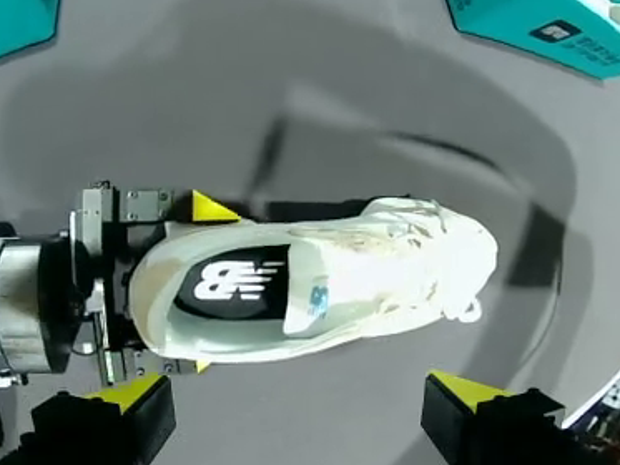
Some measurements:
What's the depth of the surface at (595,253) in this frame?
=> 42.5 cm
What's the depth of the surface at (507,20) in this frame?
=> 27.9 cm
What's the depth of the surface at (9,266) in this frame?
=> 11.1 cm
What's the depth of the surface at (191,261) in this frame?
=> 16.8 cm
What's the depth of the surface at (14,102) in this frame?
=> 20.6 cm
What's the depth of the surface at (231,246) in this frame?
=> 18.6 cm
